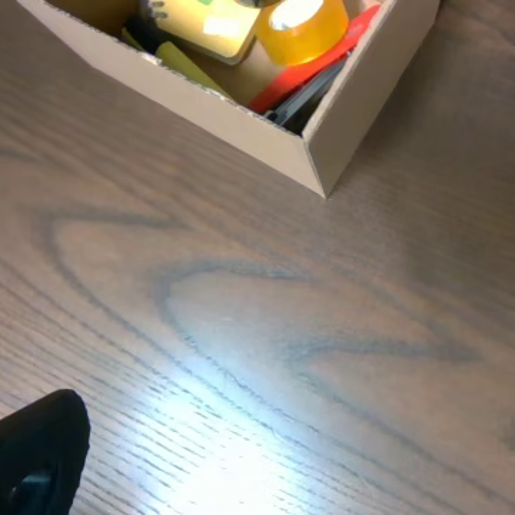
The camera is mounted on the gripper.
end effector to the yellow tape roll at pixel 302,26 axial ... 216 millimetres.
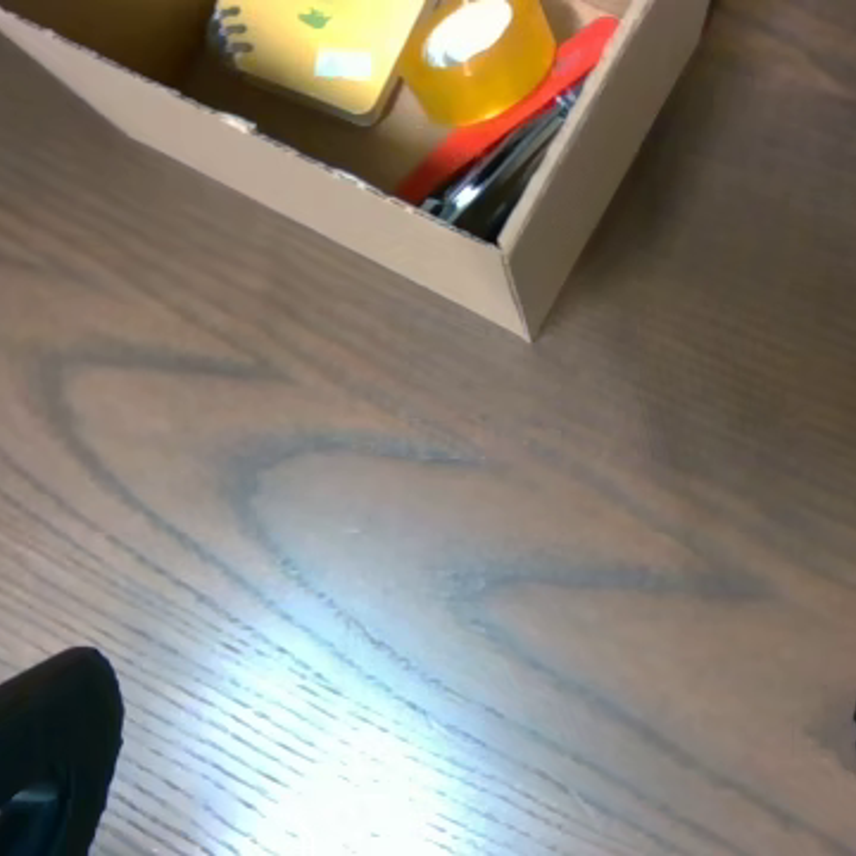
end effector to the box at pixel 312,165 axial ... 139 millimetres.
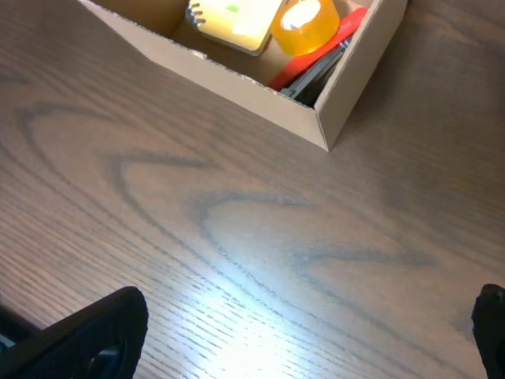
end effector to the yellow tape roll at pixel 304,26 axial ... 217 millimetres.
